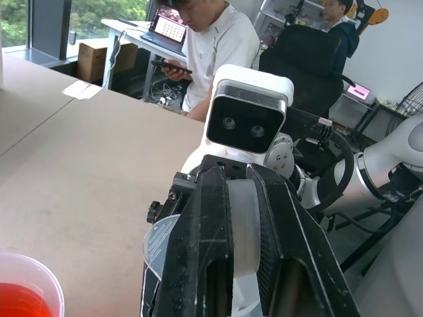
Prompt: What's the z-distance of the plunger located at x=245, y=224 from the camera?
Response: 7.6 centimeters

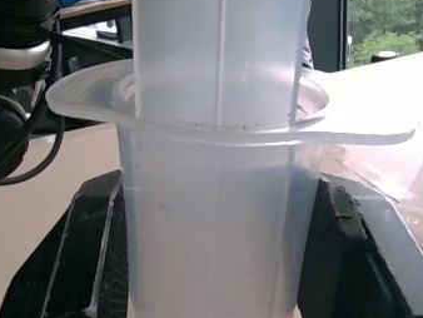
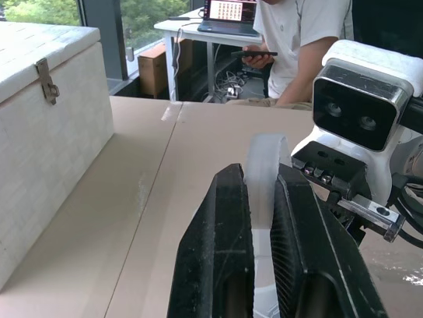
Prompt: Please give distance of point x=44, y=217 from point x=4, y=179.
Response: 8.8 centimeters

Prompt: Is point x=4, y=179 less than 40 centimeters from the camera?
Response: Yep

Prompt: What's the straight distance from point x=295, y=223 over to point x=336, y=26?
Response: 97.1 centimeters

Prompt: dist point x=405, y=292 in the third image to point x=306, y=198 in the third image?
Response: 33.8 centimeters

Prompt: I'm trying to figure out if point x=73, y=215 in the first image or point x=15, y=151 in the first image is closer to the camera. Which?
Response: Point x=73, y=215 in the first image

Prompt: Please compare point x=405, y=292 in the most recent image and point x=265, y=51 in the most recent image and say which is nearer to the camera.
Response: Point x=405, y=292 in the most recent image

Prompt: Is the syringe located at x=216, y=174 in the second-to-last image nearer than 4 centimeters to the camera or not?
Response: Nope

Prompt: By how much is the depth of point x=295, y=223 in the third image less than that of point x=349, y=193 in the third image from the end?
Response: 23.6 centimeters

